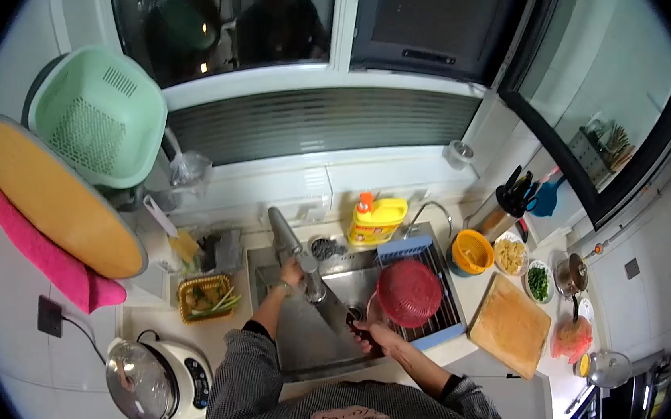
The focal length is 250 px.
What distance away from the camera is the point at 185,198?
70.6 cm

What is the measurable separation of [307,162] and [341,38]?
1.295 ft

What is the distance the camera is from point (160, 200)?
1.788ft

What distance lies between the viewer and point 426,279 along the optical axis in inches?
29.43

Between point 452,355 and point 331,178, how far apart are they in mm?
704

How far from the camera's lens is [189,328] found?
588 mm

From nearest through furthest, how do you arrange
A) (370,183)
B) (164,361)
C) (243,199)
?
(164,361) < (243,199) < (370,183)

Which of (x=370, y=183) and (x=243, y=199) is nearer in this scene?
(x=243, y=199)

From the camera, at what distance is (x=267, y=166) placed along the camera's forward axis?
72.7cm

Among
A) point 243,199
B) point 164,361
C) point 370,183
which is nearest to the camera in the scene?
point 164,361

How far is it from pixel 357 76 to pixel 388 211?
37.6cm

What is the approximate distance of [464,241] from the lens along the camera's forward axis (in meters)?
0.760

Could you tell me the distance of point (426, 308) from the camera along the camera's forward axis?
729 mm

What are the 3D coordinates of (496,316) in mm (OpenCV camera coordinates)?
(569, 375, 671)

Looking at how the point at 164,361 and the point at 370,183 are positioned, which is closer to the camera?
the point at 164,361

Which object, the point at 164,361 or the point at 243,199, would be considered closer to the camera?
the point at 164,361

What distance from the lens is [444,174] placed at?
855 mm

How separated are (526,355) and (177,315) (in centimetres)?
123.1

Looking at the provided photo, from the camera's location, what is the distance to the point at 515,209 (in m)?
0.674

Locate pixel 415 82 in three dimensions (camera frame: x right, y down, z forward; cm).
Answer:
(22.4, -35.8, 60.1)

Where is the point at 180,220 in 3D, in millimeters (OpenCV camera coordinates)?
(-520, 33, 708)

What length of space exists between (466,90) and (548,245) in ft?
2.747

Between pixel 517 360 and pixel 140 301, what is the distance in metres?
1.316
